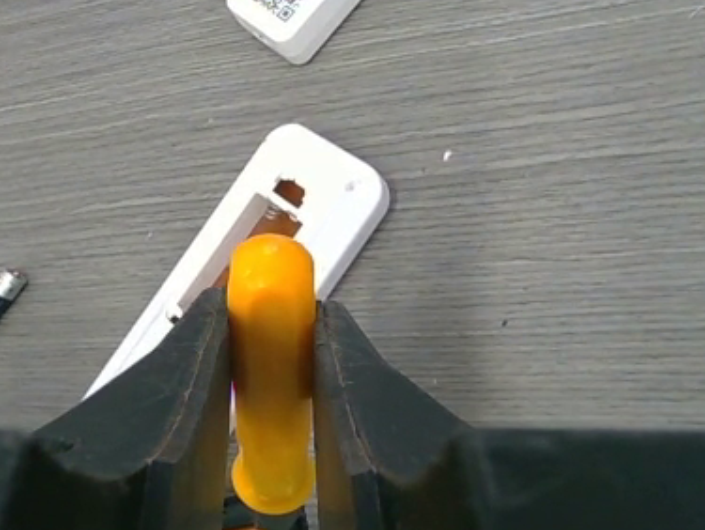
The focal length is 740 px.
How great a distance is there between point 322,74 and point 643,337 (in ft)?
0.452

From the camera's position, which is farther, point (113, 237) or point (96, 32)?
point (96, 32)

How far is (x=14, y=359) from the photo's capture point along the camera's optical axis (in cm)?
27.5

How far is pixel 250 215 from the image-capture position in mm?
237

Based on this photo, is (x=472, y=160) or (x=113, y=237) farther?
(x=113, y=237)

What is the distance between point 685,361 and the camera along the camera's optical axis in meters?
0.208

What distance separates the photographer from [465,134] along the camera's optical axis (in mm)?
243

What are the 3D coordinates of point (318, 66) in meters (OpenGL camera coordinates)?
(-0.013, 0.073, -0.266)

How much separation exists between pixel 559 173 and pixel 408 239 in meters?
0.050

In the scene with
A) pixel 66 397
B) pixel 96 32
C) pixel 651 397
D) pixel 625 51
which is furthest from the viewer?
pixel 96 32

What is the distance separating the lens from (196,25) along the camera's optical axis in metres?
0.289

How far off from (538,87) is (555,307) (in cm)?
7.2

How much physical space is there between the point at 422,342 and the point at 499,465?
19.7cm

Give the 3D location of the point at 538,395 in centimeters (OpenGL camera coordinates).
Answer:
(5.2, -3.7, -21.7)

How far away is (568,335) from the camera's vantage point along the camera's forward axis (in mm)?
218

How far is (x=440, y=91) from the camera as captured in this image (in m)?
0.249

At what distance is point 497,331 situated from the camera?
0.736ft

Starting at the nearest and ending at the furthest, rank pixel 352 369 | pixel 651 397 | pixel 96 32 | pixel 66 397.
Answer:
pixel 352 369
pixel 651 397
pixel 66 397
pixel 96 32

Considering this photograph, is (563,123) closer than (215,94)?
Yes

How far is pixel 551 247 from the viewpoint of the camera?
0.226m

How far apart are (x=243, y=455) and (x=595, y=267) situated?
0.401 feet

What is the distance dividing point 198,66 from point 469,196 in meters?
0.122

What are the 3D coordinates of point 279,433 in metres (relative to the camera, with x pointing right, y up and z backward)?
(-0.014, -0.032, -0.142)
